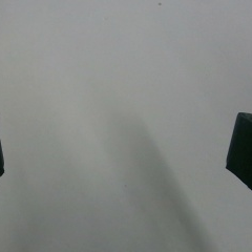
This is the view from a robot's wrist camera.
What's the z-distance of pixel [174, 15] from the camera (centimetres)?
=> 19.0 centimetres.
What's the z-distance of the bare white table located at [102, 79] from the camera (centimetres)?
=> 17.4 centimetres.
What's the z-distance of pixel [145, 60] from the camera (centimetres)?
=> 17.8 centimetres.
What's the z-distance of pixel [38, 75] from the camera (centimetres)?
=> 17.3 centimetres.
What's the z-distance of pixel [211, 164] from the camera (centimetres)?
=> 16.1 centimetres.
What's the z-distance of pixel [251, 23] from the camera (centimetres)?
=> 19.0 centimetres.
